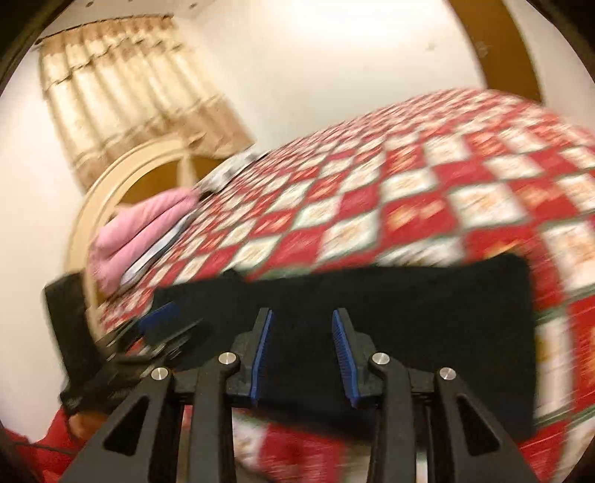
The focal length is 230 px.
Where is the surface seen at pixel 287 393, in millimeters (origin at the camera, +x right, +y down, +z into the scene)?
(-9, 99, 144)

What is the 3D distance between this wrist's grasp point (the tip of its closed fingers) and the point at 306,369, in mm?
51

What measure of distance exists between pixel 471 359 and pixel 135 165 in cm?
151.3

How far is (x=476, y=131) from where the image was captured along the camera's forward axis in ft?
1.132

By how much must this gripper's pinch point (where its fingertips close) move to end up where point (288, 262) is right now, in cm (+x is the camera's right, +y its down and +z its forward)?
(-1.8, -2.8, 18.8)

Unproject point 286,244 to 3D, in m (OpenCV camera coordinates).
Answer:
(-0.021, -0.019, 0.359)

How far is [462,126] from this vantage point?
39.1cm

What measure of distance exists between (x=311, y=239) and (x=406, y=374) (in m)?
0.284

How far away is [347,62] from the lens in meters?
1.555

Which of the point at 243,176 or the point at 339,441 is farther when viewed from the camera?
the point at 243,176

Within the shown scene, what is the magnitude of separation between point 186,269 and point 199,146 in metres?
1.312

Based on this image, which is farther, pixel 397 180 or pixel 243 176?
pixel 243 176

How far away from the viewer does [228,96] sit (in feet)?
5.925

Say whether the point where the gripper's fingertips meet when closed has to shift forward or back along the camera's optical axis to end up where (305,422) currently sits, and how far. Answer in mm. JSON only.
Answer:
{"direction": "forward", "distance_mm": 21}

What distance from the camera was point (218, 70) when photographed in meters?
1.720

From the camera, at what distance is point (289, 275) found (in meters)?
0.292

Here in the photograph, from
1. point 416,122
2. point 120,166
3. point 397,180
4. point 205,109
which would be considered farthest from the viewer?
point 205,109

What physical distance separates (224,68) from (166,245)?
2.272 metres

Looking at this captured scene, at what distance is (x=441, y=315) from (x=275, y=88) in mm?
2540

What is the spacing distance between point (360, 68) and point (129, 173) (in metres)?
2.108

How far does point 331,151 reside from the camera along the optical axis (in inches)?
27.79

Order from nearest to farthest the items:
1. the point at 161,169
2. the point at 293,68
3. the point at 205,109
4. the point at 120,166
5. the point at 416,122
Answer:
1. the point at 416,122
2. the point at 120,166
3. the point at 161,169
4. the point at 205,109
5. the point at 293,68

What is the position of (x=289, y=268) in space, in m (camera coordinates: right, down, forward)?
(-0.014, 0.016, 0.304)

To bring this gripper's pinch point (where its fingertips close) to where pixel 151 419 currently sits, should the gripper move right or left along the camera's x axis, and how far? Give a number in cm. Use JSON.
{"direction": "left", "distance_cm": 4.2}

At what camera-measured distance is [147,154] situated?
1.062m

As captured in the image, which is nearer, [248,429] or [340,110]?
[248,429]

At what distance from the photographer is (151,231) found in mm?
750
